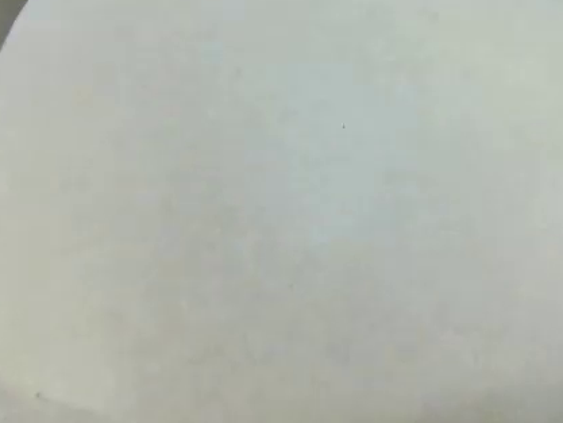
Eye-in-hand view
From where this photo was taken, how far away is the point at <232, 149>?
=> Around 131 millimeters
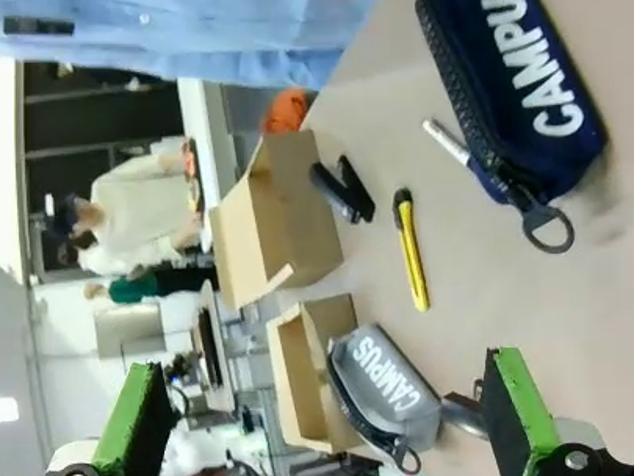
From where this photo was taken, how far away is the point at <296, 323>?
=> Around 1048 millimeters
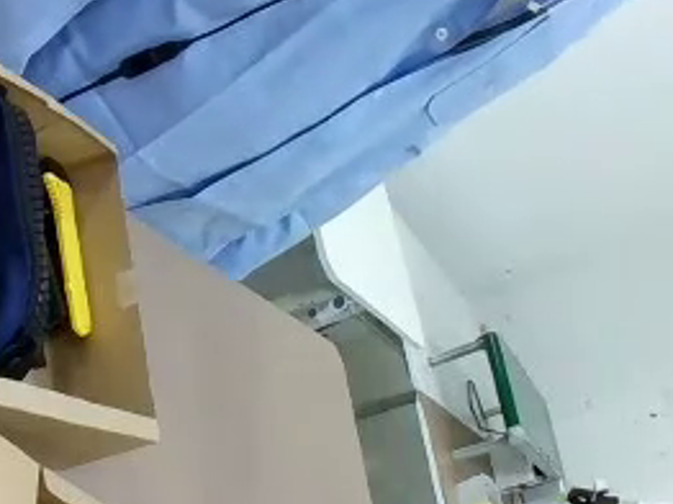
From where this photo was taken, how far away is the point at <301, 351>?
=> Around 1194 millimeters
